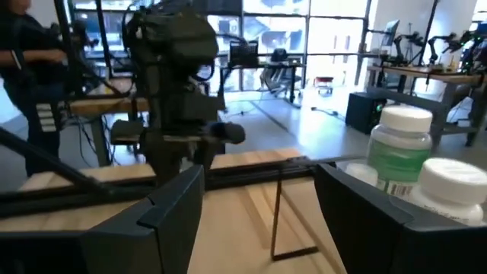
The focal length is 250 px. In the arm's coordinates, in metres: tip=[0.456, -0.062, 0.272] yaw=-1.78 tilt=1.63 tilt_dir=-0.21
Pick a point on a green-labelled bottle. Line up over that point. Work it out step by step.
Green-labelled bottle: at (399, 146)
Spot straight below the gripper: below the image
Error right in the image ~ 0.164 m
Error up in the image ~ 0.156 m
Image right, in the arm's axes = (cos(yaw), sin(yaw)) = (cos(-1.78), sin(-1.78)) = (-0.208, -0.978)
Image up, in the arm's axes = (-sin(yaw), cos(yaw)) = (0.978, -0.208)
Move = error right * image right + error up * image up = 0.164 * (-0.208, -0.978) + 0.156 * (0.978, -0.208) = (0.118, -0.193) m
Goal = tip + move = (0.456, -0.062) + (0.118, -0.193) = (0.574, -0.255) m
Distance to move = sqrt(0.118**2 + (-0.193)**2) = 0.226 m
Lined up before the move (within 0.02 m)? 0.226 >= 0.02, so no
